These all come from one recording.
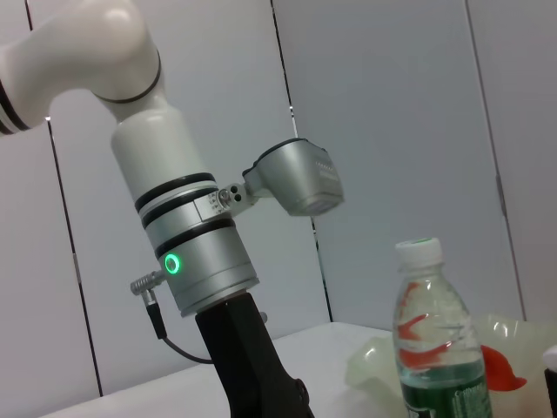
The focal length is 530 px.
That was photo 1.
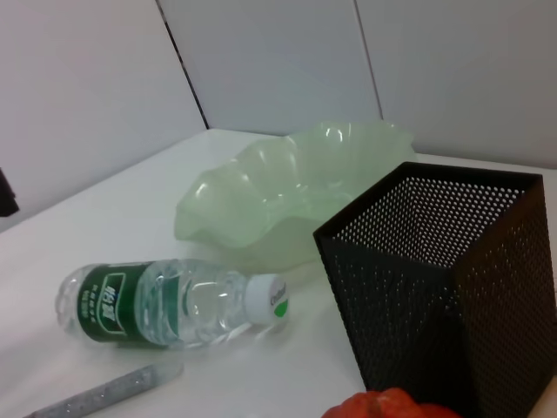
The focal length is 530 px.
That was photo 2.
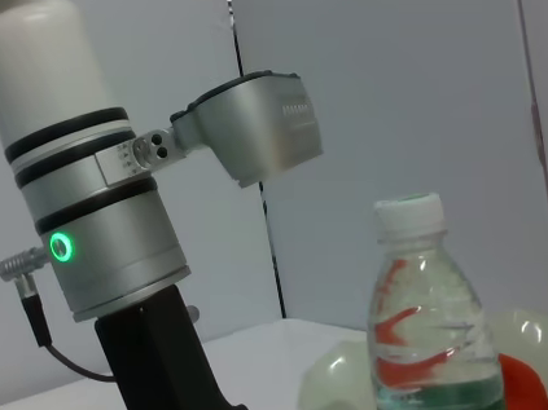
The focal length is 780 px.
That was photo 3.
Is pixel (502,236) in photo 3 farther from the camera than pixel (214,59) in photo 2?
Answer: No
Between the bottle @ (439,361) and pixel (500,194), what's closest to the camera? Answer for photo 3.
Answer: The bottle @ (439,361)
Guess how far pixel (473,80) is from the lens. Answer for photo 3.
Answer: 0.650 m
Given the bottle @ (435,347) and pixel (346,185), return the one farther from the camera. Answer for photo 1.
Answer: Pixel (346,185)
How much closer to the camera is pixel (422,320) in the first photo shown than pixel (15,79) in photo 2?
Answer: 0.370 m
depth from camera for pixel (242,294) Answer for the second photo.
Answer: 0.341 m
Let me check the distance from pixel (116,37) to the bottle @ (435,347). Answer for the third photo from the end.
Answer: 0.296 m
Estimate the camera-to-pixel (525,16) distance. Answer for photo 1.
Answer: 0.549 m
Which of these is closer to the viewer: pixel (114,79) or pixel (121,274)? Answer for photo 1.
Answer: Pixel (114,79)
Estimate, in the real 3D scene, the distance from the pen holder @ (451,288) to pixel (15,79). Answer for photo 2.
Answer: 0.721 m
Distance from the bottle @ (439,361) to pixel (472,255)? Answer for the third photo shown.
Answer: 0.348 m
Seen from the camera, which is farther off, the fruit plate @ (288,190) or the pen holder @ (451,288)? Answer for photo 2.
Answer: The fruit plate
